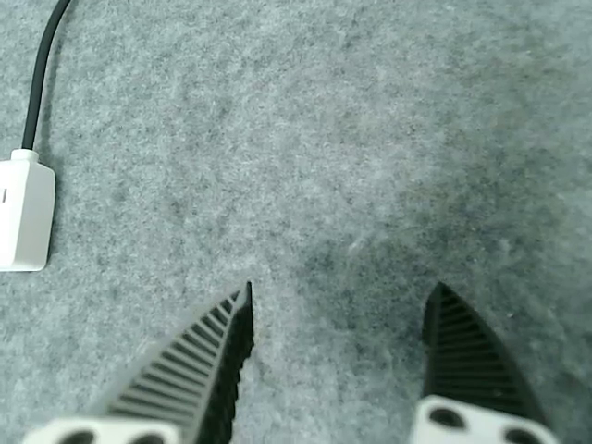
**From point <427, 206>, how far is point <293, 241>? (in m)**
0.05

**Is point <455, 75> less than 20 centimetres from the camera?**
Yes

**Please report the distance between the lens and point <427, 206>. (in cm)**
15

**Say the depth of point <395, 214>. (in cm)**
16

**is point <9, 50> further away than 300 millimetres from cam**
No

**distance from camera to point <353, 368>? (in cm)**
15

